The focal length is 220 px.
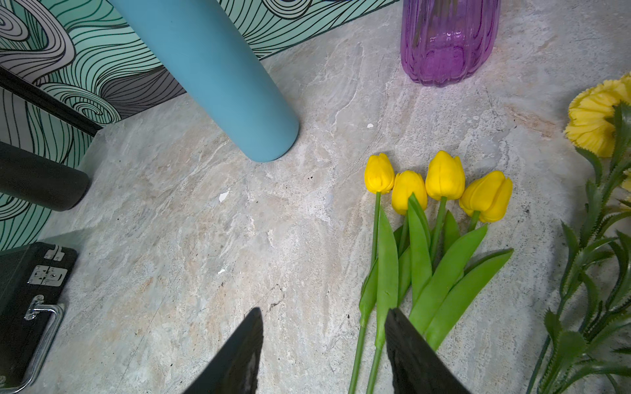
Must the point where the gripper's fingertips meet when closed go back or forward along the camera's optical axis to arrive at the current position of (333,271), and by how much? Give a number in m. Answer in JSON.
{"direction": "forward", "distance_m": 0.155}

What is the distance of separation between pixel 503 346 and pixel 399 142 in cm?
21.6

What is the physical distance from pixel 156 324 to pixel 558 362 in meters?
0.42

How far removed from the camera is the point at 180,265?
335 millimetres

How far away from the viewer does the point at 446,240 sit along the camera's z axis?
8.32 inches

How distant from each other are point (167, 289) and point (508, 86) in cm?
52.3

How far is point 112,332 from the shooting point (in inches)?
12.93

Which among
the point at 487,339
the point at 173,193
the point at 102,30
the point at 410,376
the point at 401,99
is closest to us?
the point at 410,376

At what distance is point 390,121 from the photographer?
309 millimetres

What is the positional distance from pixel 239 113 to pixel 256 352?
263 mm

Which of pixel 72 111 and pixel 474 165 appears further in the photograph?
pixel 72 111

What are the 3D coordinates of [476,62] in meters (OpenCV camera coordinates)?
(0.192, -0.152, 0.273)

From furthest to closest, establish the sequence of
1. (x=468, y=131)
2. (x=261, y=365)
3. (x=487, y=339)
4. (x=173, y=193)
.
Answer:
1. (x=173, y=193)
2. (x=468, y=131)
3. (x=261, y=365)
4. (x=487, y=339)

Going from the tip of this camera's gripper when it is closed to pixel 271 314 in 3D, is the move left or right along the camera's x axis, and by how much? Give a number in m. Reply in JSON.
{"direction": "left", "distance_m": 0.058}

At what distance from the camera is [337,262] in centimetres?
25.3

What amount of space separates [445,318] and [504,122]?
0.697 ft

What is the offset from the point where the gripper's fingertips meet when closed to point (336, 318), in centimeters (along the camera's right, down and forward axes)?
(1.5, 6.9, 13.3)

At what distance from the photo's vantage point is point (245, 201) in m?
0.34

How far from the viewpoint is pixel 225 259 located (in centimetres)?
31.0

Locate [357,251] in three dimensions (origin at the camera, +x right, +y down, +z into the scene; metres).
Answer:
(0.041, 0.060, 0.250)

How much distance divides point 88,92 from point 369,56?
77.0 cm

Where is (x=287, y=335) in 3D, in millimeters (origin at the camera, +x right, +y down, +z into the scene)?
(-36, 142, 238)

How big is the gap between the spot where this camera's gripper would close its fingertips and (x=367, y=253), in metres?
0.16

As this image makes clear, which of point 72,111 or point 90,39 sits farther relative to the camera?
point 72,111

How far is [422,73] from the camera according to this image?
291mm

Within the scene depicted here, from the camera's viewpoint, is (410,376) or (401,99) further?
(401,99)

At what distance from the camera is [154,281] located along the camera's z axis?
34.0 cm
